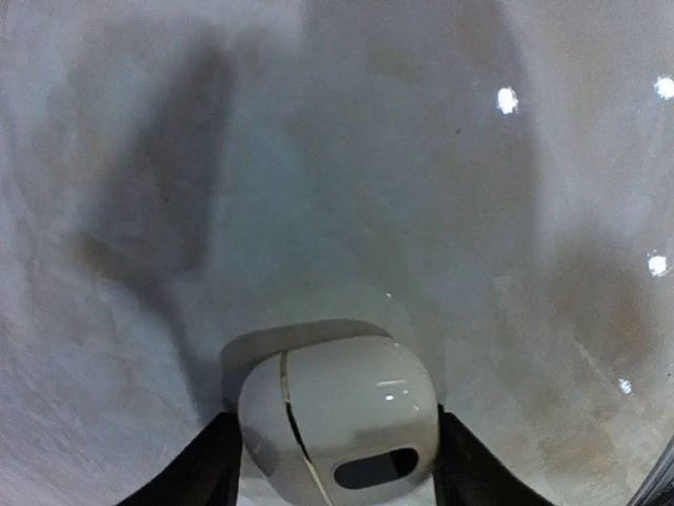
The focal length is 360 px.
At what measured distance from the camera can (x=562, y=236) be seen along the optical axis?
0.074 m

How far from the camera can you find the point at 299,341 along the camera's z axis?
8.4 centimetres

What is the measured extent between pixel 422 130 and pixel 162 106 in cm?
5.2

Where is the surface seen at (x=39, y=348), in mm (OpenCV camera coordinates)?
(-97, 33, 88)

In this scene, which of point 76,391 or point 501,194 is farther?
point 76,391

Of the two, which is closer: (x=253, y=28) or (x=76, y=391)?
(x=253, y=28)

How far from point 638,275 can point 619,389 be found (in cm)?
5.2

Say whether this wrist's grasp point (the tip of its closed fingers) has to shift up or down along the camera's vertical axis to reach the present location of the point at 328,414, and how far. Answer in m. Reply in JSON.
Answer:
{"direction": "up", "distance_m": 0.017}

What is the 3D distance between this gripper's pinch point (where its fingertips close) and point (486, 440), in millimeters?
54

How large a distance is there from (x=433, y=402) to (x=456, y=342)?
0.017 meters

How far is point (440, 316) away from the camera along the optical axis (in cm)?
8.2

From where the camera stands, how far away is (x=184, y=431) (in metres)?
0.099

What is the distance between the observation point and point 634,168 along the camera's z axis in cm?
6.7

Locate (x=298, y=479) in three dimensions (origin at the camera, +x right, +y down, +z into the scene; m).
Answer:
(-0.009, 0.055, 0.074)

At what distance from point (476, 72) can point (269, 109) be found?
0.135 feet

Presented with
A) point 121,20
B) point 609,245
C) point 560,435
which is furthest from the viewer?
point 560,435

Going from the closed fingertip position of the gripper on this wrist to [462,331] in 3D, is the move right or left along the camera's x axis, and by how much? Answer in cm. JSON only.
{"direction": "right", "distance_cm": 3.2}

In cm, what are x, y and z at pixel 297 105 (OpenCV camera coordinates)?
(-0.7, -2.7, 6.4)

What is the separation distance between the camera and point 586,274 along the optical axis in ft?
0.258

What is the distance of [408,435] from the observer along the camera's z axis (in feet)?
0.241

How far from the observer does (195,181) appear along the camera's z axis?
0.069 m

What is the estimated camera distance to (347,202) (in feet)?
0.234

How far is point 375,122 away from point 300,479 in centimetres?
8.1

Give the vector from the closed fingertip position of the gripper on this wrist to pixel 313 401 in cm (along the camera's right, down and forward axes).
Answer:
(-0.5, -2.0, -2.0)

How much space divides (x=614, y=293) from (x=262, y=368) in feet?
0.324

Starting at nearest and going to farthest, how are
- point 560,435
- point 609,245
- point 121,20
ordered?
1. point 121,20
2. point 609,245
3. point 560,435
